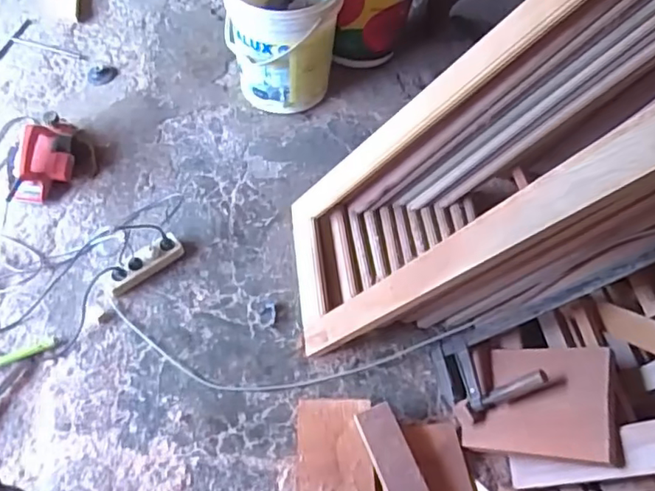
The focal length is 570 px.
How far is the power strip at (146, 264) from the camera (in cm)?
139.9
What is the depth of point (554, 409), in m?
1.079
